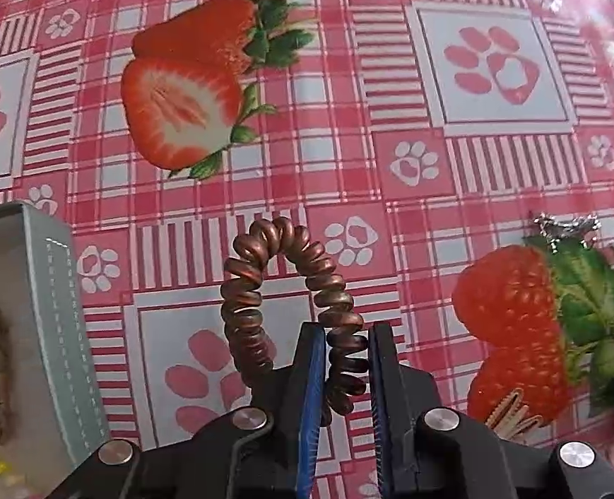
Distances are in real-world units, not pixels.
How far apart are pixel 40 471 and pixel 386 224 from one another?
0.561 feet

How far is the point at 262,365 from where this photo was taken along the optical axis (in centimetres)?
12.1

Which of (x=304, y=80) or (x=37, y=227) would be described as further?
(x=304, y=80)

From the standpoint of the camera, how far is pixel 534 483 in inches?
2.53

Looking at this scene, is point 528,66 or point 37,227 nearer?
point 37,227

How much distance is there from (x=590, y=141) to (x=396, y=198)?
0.341ft

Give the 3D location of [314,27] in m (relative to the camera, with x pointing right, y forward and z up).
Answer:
(0.002, 0.173, 0.096)

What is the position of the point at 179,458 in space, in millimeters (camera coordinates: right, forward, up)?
(-26, 77, -41)

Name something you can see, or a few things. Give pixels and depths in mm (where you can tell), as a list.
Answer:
- brown spiral hair tie (273, 277)
- strawberry-print tablecloth (485, 72): 173 mm
- open white box (50, 256): 132 mm

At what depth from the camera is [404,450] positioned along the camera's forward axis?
75 mm

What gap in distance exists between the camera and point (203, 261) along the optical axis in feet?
0.51

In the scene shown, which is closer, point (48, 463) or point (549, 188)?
point (48, 463)

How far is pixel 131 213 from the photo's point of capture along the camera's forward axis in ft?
0.52

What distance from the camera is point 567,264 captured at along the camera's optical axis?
0.16m

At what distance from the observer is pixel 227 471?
2.69 inches

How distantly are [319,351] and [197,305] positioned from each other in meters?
0.06

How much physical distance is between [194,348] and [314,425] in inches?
3.03

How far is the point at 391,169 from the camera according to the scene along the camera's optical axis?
0.537ft
